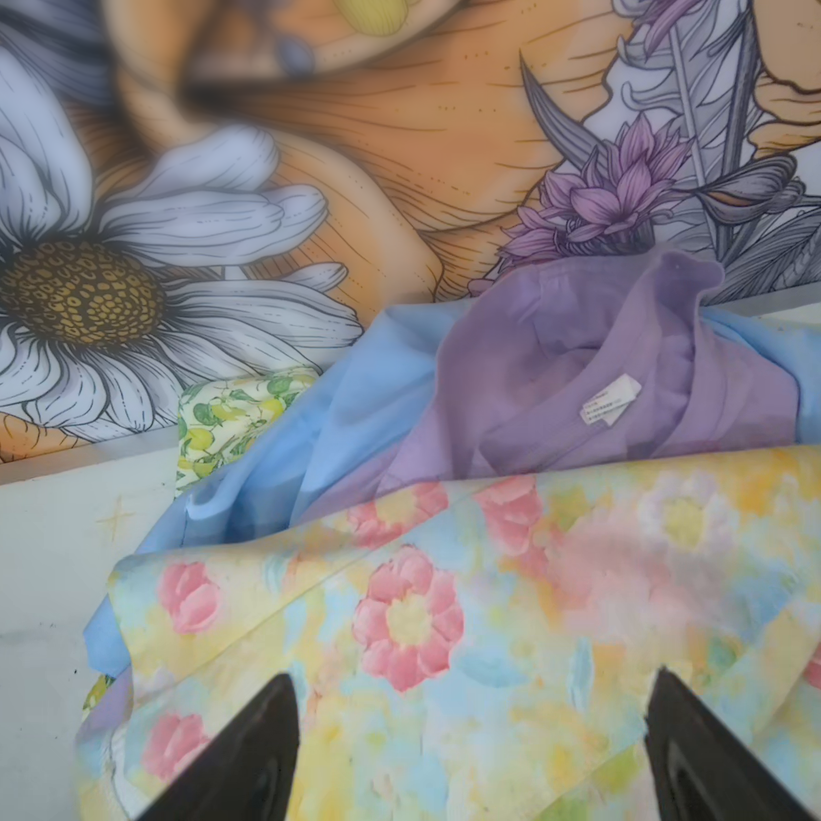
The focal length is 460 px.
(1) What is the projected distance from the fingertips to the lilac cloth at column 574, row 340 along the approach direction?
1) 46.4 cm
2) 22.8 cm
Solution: 2) 22.8 cm
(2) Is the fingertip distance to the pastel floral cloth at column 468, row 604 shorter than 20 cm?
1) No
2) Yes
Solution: 2) Yes
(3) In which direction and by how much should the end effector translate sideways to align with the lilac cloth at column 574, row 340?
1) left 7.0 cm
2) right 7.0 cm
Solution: 2) right 7.0 cm
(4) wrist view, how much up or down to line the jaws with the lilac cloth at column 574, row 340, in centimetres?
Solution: Up 0.4 cm
